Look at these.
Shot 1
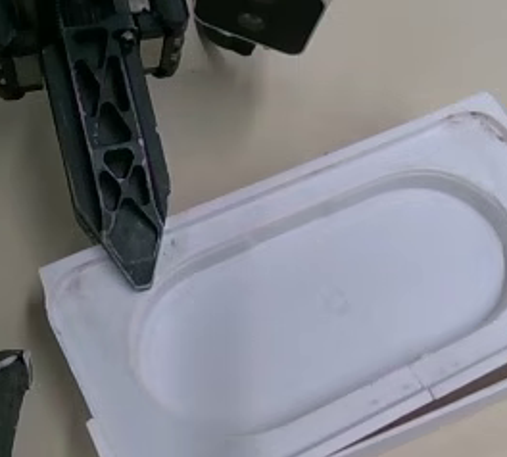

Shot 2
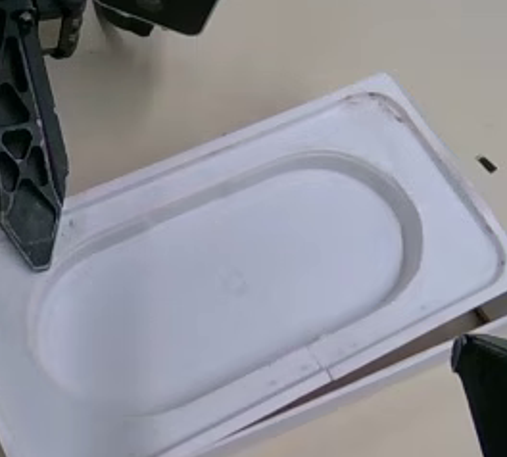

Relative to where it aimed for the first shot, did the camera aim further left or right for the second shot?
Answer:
right
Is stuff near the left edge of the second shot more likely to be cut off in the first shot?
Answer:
no
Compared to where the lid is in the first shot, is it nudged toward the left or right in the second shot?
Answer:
left
